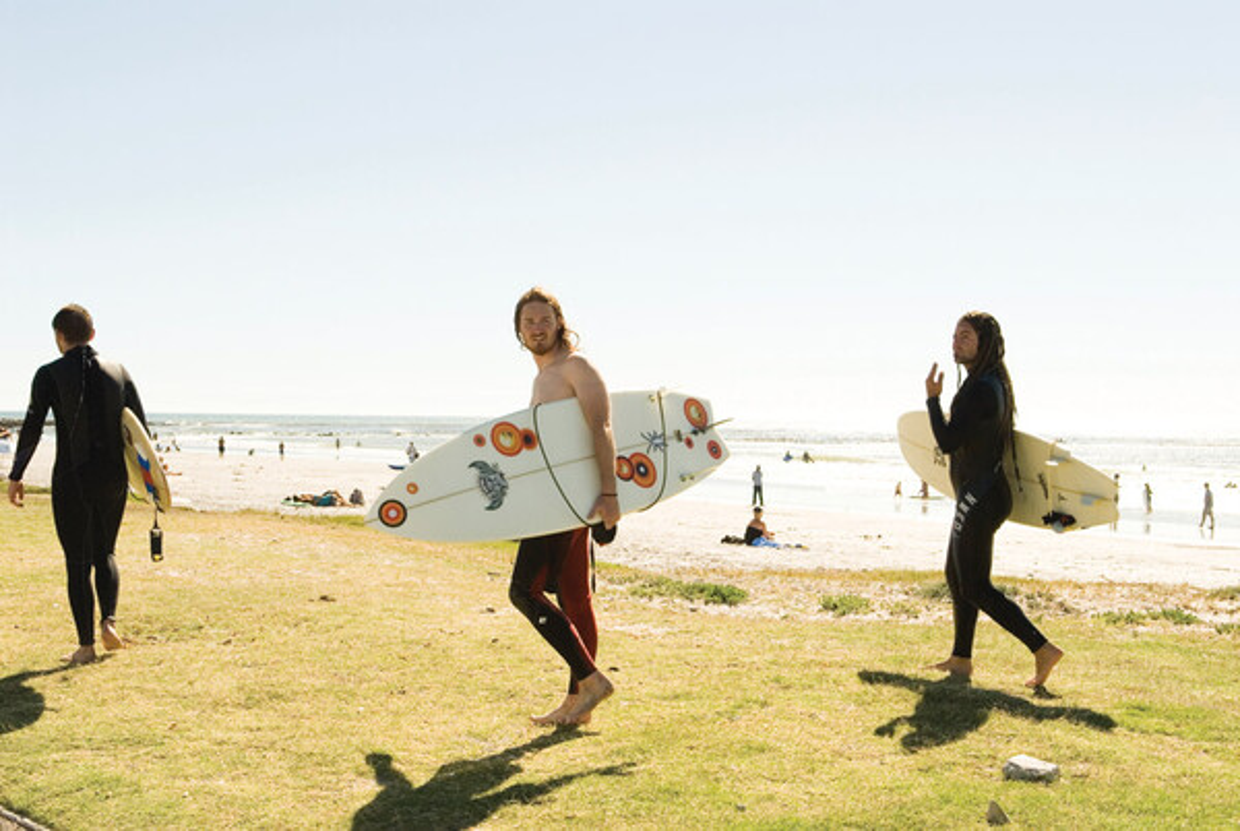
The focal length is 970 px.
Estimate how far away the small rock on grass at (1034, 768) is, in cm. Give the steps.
Edge pixels: (1002, 766), (1060, 770)
Physical size ≈ 26.4 cm
Size in pixels = √((1060 - 1002)² + (770 - 766)²) = 58 px
Depth = focal length · physical size / size in pixels = 970 · 26.4 / 58 = 441.5 cm
